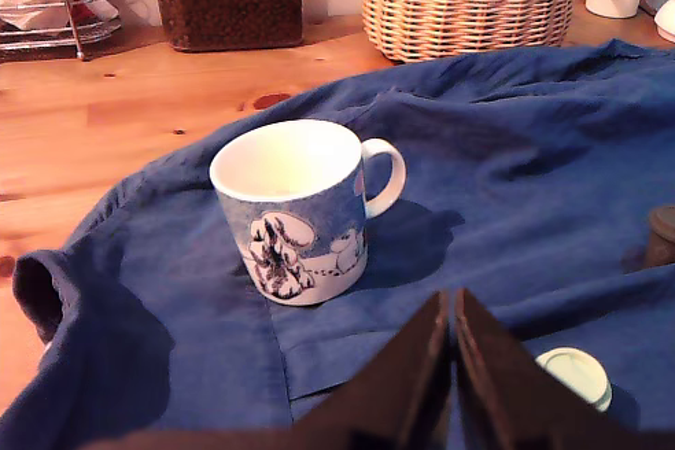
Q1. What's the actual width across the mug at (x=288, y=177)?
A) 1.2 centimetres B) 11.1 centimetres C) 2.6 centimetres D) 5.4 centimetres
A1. B)

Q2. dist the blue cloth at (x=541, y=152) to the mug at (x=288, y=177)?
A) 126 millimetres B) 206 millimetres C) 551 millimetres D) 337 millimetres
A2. B)

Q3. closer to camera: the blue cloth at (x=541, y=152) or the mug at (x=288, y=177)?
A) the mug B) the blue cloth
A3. A)

